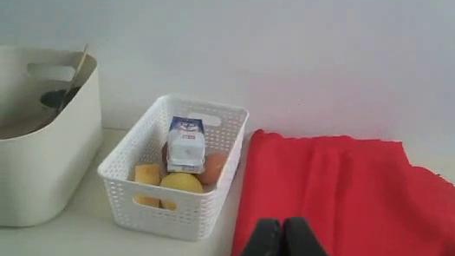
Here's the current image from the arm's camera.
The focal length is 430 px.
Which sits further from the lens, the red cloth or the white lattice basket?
the red cloth
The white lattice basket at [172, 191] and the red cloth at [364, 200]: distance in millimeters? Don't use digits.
two hundred eighty-one millimetres
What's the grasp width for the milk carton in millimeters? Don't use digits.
fifty-four millimetres
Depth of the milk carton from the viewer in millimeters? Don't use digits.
five hundred sixty-eight millimetres
